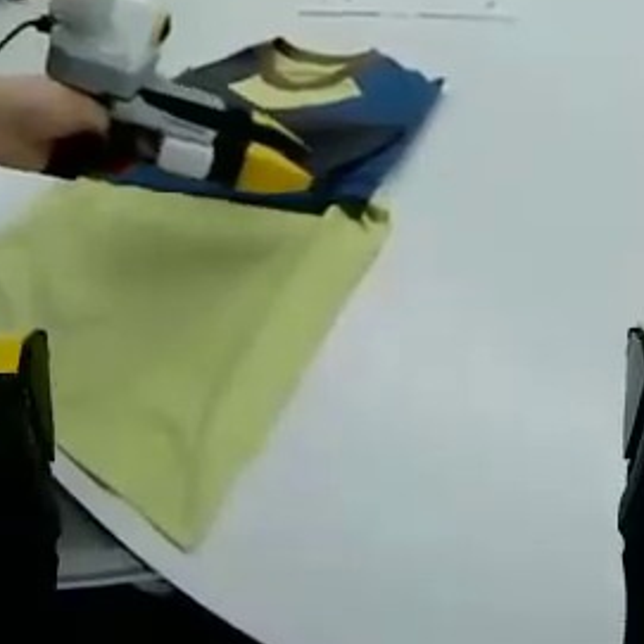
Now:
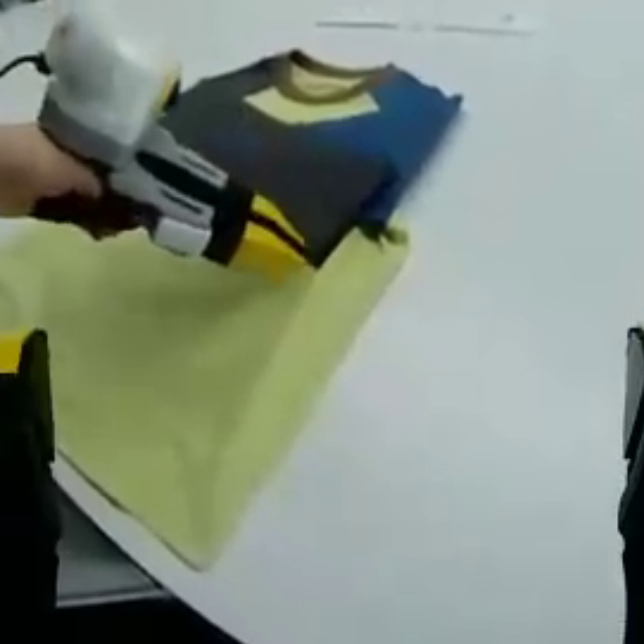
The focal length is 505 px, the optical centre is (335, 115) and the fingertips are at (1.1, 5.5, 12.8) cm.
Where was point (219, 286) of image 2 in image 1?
[206, 264]
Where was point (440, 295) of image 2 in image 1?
[423, 277]
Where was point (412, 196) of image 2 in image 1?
[394, 175]
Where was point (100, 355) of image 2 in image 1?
[93, 335]
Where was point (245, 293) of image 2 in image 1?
[231, 273]
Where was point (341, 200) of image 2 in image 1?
[324, 179]
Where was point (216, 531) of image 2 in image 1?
[203, 511]
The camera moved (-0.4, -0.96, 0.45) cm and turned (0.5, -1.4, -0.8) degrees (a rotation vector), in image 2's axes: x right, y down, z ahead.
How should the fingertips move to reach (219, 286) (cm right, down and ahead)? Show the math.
In image 1: (206, 264)
Lens distortion: too large to triangulate
Estimated depth ≈ 32.7 cm
Right of the camera ≈ -8.0 cm
Down from the camera ≈ 11.8 cm
From the fingertips = (right, down, depth) - fingertips = (-8.0, 11.8, 32.7) - (1.1, 5.5, 12.8) = (-9.1, 6.3, 19.9) cm
Is that point where the fingertips would close? no
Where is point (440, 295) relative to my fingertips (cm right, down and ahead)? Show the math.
In image 1: (423, 277)
Lens distortion: too large to triangulate
Estimated depth ≈ 28.3 cm
Right of the camera ≈ 6.3 cm
Down from the camera ≈ 10.8 cm
From the fingertips = (right, down, depth) - fingertips = (6.3, 10.8, 28.3) - (1.1, 5.5, 12.8) = (5.2, 5.3, 15.5) cm
Is that point where the fingertips would close? no
